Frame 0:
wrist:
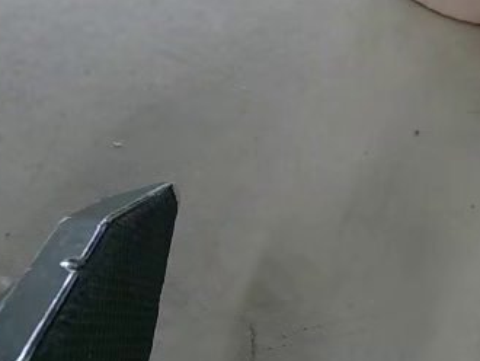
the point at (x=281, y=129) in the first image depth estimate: 15.7 centimeters
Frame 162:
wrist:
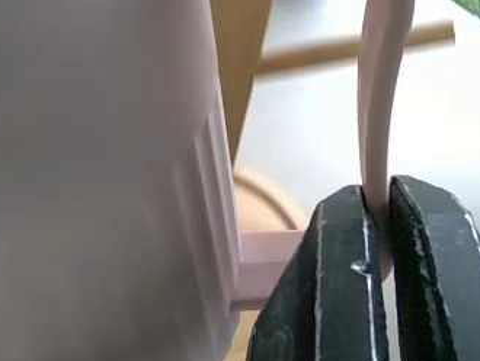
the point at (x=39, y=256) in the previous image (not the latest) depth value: 7.6 centimeters
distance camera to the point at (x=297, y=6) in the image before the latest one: 18.2 centimeters
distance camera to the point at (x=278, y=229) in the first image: 14.2 centimeters
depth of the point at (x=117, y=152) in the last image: 7.9 centimeters
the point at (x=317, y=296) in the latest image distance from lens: 6.7 centimeters
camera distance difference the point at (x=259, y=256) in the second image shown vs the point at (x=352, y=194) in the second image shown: 3.8 centimeters
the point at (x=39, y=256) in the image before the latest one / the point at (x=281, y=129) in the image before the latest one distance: 9.1 centimeters
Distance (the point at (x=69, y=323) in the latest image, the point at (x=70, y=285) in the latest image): 0.8 centimeters
